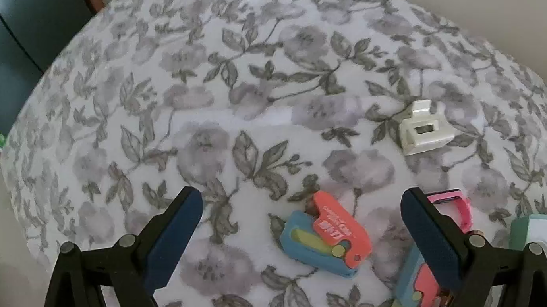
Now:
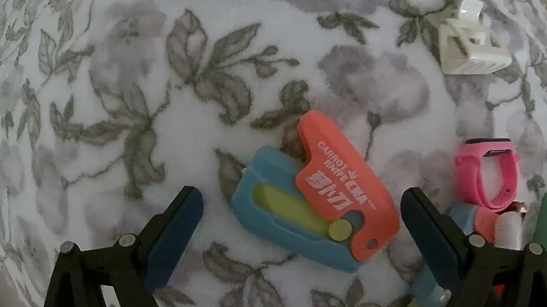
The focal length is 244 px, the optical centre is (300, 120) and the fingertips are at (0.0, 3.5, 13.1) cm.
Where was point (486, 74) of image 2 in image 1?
[440, 147]
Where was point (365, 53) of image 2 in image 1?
[351, 153]
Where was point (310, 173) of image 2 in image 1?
[320, 221]
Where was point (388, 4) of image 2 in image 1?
[365, 116]
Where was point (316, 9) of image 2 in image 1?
[320, 128]
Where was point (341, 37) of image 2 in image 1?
[336, 144]
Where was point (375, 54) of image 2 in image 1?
[357, 152]
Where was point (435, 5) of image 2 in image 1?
[399, 109]
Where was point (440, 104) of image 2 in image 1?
[402, 176]
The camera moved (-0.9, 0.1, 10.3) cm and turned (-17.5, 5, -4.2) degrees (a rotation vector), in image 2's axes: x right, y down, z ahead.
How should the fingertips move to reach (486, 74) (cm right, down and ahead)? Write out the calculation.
Match in image 1: (440, 147)
Lens distortion: too large to triangulate
Depth ≈ 14.7 cm
Right of the camera ≈ 14.5 cm
Down from the camera ≈ -3.6 cm
From the fingertips = (right, down, depth) − fingertips = (14.5, -3.6, 14.7) − (0.0, 3.5, 13.1) = (14.5, -7.1, 1.6) cm
Between the fingers? no
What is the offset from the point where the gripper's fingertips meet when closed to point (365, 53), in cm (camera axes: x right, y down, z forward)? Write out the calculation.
Match in image 1: (351, 153)
Lens distortion: small
Without the rotation = (351, 153) rotated by (17.5, -5, 4.2) degrees = (329, 81)
Parallax in x = 329 − 365 = -36 px
Pixels from centre = 329 − 300 = 29 px
Depth = (focal length × move right − pixels from centre × move ahead) ÷ parallax = (244 × (-0.9) − 29 × 10.3) ÷ (-36) = (-219.6 − 298.7) ÷ (-36) = -518.3 ÷ (-36) = 14.4 cm
Right of the camera ≈ 4.1 cm
Down from the camera ≈ -4.2 cm
From the fingertips = (right, down, depth) − fingertips = (4.1, -4.2, 14.4) − (0.0, 3.5, 13.1) = (4.1, -7.7, 1.3) cm
Between the fingers? no
